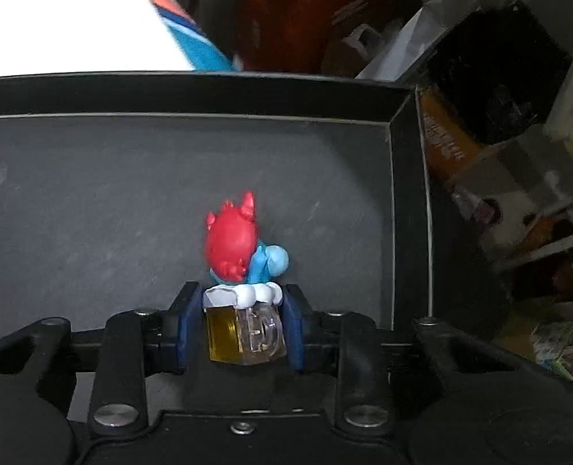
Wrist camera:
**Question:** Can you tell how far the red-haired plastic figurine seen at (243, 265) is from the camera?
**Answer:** 126 mm

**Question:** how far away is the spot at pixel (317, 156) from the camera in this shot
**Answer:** 177 mm

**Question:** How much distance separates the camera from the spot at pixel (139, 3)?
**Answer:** 192 mm

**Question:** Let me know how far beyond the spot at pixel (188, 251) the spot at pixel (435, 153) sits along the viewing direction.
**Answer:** 390 mm

